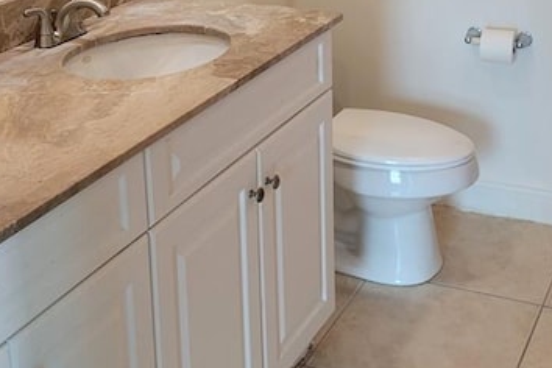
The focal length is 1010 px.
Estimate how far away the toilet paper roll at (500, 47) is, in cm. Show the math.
Edges: (477, 49), (517, 49)
Real span ~ 12.2 cm
Span in the image = 517 - 477 = 40 px
Depth = focal length * real span / span in the image = 1010 * 12.2 / 40 = 308.1 cm
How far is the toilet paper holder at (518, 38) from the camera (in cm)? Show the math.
Edges: (465, 33), (532, 42)
Real span ~ 21.2 cm
Span in the image = sqrt((532 - 465)**2 + (42 - 33)**2) = 68 px
Depth = focal length * real span / span in the image = 1010 * 21.2 / 68 = 314.9 cm
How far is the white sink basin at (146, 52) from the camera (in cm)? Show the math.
Edges: (63, 65), (230, 46)
Real span ~ 37.8 cm
Span in the image = sqrt((230 - 63)**2 + (65 - 46)**2) = 168 px
Depth = focal length * real span / span in the image = 1010 * 37.8 / 168 = 227.2 cm
